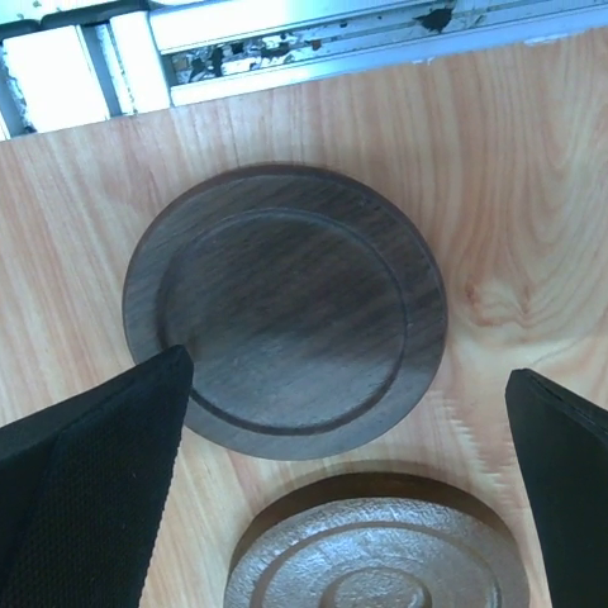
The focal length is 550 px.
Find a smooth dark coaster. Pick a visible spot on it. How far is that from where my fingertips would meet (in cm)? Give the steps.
Where the fingertips would meet: at (347, 378), depth ≈ 14.9 cm
Smooth dark coaster: at (285, 308), depth ≈ 15.1 cm
Forward = object depth - fingertip depth = 15.1 - 14.9 = 0.2 cm
Right of the fingertips ≈ -1.7 cm
Down from the fingertips ≈ -1.9 cm
Total distance = √(forward² + right² + down²) = √(0.2² + (-1.7)² + (-1.9)²) = 2.6 cm
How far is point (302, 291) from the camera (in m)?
0.149
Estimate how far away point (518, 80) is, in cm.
13.2
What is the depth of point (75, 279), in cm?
15.0
